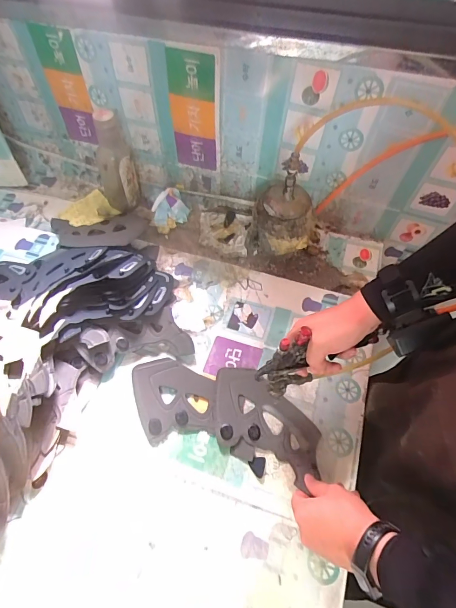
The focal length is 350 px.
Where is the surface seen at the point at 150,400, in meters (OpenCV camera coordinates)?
(-0.123, 0.153, 0.562)

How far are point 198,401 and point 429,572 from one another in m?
0.348

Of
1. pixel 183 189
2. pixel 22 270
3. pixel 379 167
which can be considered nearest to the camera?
pixel 379 167

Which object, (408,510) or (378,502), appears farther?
(378,502)

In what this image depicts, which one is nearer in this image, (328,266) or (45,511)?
(45,511)

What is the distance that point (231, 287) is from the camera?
2.263 ft

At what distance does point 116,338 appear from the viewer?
0.605 meters

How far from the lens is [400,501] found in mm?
470

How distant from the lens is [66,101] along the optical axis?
0.739 meters

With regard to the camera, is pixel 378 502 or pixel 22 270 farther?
pixel 22 270

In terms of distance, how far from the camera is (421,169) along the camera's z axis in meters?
0.610

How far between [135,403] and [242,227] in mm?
413

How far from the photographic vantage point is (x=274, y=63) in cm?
54.3

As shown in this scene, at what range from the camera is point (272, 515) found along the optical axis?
1.601 ft

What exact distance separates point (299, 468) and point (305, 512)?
8.5 cm

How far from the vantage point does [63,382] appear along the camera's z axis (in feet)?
1.869

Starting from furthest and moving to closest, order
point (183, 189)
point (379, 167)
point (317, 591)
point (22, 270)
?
point (183, 189) > point (22, 270) > point (379, 167) > point (317, 591)

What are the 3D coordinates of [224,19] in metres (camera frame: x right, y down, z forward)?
(-0.005, -0.419, 0.521)

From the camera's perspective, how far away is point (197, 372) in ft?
1.960

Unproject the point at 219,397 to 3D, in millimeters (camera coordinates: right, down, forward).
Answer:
(-13, 150, 568)

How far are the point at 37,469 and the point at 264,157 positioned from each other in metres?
0.650

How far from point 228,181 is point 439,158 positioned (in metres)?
0.393

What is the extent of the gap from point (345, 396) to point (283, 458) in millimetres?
142
